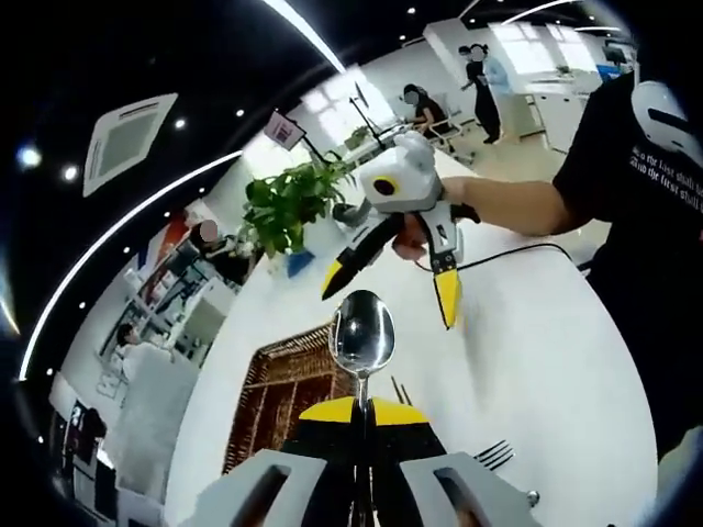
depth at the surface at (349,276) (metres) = 0.28
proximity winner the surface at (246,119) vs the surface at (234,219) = surface at (246,119)
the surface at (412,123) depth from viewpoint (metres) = 2.50
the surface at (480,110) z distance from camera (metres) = 2.16
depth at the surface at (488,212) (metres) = 0.30
